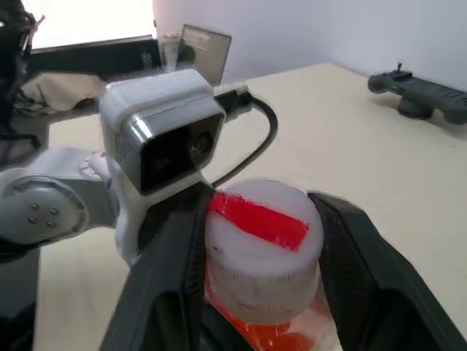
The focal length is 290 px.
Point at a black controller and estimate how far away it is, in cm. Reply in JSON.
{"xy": [424, 96], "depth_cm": 52.1}
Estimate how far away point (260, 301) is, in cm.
8.3
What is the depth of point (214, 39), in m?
0.968
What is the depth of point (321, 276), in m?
0.087
